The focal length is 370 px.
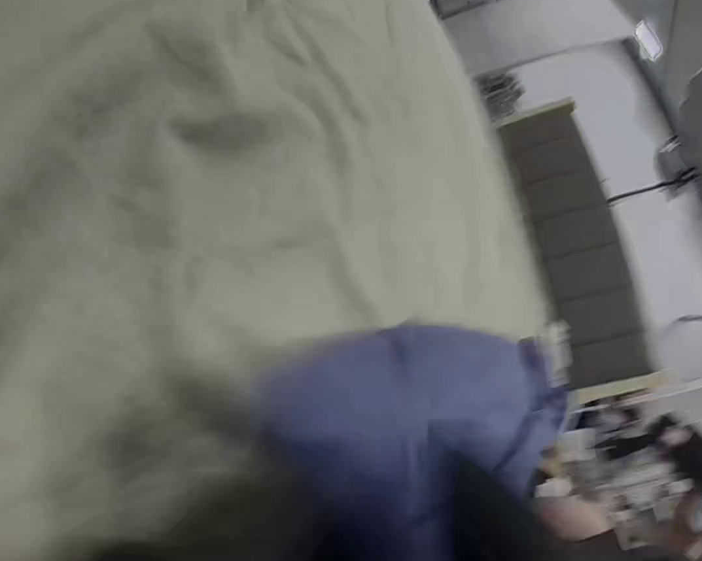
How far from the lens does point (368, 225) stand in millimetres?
212

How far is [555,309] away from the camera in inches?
46.31

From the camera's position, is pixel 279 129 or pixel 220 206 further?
pixel 279 129

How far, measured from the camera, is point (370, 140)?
0.24 metres

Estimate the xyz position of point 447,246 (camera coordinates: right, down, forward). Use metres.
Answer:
(0.090, -0.032, 0.338)

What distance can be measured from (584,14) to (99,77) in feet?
11.87

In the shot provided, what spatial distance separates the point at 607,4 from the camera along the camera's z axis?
204.0cm

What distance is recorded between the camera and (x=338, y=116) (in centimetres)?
20.9

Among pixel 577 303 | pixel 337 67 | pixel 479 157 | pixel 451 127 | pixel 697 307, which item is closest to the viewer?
pixel 337 67

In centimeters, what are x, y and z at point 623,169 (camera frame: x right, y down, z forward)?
(531.2, -216.9, 573.2)

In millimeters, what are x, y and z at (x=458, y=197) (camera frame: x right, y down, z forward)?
(129, -100, 429)

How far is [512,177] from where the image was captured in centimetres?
135.1

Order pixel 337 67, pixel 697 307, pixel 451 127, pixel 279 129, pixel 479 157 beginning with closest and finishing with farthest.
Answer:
pixel 279 129 < pixel 337 67 < pixel 451 127 < pixel 479 157 < pixel 697 307

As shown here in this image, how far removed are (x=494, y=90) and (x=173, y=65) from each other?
1168.4 cm

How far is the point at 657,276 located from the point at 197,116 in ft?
23.44

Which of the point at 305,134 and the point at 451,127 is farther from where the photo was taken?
the point at 451,127

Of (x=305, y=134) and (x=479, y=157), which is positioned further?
(x=479, y=157)

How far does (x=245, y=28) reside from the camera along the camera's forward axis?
14.7 centimetres

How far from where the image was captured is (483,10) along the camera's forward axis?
2737 millimetres

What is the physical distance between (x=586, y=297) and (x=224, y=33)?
1.33 meters

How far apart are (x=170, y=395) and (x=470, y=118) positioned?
0.86 meters

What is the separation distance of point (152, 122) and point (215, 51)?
0.05 metres

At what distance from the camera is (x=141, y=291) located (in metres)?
0.09
